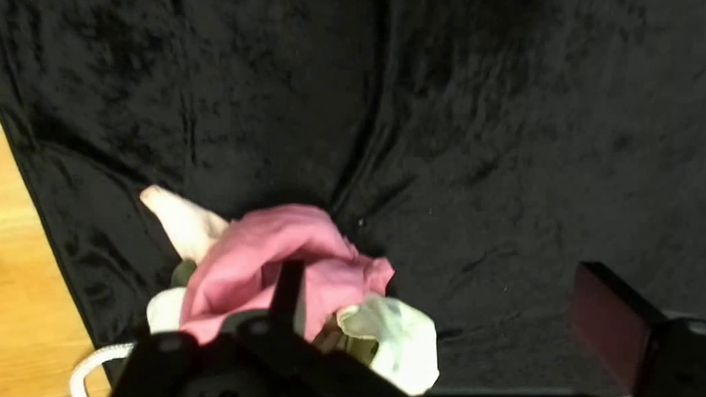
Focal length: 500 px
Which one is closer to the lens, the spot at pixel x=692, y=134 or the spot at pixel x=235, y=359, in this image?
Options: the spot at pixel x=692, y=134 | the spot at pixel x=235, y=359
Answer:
the spot at pixel x=235, y=359
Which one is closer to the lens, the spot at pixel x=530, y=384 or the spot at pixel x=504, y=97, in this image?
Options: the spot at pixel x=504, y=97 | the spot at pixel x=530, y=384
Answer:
the spot at pixel x=504, y=97
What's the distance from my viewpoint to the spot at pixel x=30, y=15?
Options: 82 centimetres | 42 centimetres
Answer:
42 centimetres
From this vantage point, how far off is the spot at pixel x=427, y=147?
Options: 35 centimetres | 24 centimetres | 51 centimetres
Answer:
51 centimetres
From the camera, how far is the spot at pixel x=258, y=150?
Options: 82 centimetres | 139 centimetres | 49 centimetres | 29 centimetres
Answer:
49 centimetres
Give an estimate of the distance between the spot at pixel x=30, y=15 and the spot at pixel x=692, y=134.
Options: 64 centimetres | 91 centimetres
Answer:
64 centimetres
